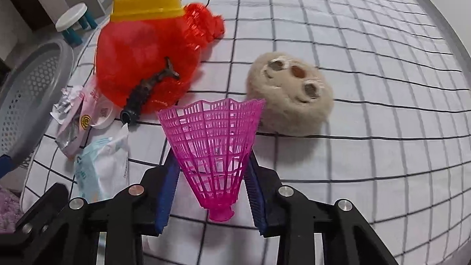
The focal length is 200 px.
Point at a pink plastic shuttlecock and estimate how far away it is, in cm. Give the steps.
Pixel: (214, 142)
Opposite edges: (168, 142), (247, 163)
Span in pixels = sqrt((247 - 168)**2 + (163 - 142)**2) = 82 px
True span ~ 4.0 cm
Distance from the camera = focal length * true span / span in pixels = 200 * 4.0 / 82 = 9.8 cm
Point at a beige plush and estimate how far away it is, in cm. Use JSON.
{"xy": [289, 93], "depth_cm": 13.4}
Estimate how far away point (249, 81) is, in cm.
15.3
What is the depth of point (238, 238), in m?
0.124
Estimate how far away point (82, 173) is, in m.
0.130
